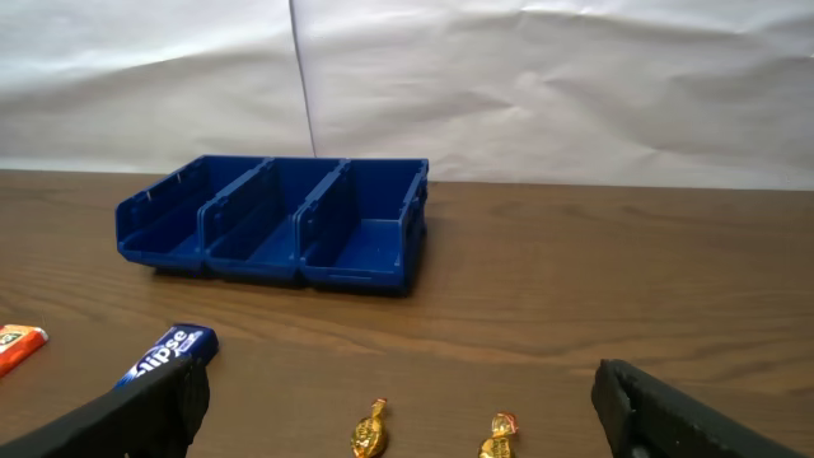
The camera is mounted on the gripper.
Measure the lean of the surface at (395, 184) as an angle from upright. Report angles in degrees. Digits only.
5
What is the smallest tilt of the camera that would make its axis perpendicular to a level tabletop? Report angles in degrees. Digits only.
60
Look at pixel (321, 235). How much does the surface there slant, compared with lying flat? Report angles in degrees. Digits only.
84
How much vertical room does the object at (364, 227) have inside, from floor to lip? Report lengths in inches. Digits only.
3
